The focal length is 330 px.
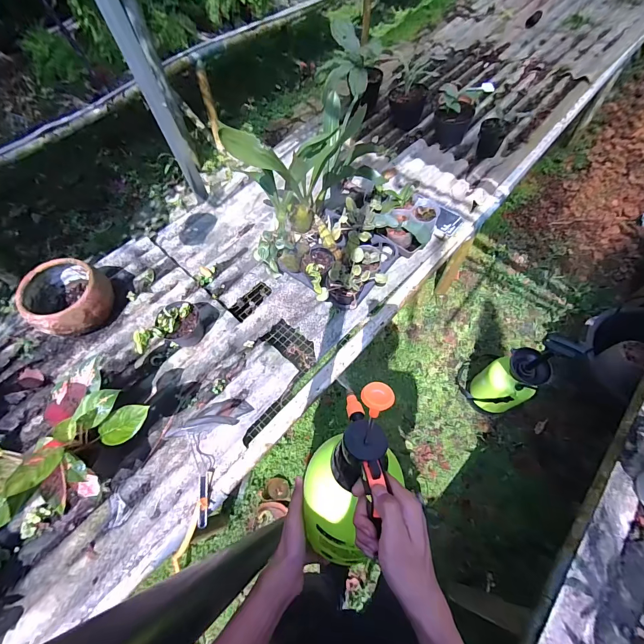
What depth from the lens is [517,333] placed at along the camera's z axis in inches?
61.44

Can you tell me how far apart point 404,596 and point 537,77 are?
6.629 feet

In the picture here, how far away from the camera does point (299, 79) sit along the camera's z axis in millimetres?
2320

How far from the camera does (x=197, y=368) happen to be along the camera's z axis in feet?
3.412

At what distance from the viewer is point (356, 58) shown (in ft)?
4.295

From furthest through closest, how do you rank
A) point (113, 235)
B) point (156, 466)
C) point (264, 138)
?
point (264, 138)
point (113, 235)
point (156, 466)

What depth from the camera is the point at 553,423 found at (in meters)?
1.339

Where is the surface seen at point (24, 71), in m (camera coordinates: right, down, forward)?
(-1.447, -1.218, 1.587)

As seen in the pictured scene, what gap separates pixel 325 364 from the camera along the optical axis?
1.042 metres

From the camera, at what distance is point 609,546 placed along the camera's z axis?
2.382 feet

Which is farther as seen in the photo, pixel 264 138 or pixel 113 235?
pixel 264 138

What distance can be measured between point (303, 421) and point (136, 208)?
5.128 ft

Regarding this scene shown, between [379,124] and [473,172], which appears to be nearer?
[473,172]

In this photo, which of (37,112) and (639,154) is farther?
(639,154)

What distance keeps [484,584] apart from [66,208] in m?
2.648

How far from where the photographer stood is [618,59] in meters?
1.443

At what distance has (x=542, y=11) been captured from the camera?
1.654 metres

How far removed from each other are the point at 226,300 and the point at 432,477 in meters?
1.060

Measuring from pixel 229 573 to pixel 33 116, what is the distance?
2.148 meters

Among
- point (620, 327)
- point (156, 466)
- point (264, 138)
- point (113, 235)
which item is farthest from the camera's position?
point (264, 138)

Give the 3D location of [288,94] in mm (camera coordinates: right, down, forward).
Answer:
(-232, -1576, 2263)

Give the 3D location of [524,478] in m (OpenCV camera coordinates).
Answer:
(0.782, 0.607, 1.262)

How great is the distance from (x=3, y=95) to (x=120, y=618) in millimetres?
2275
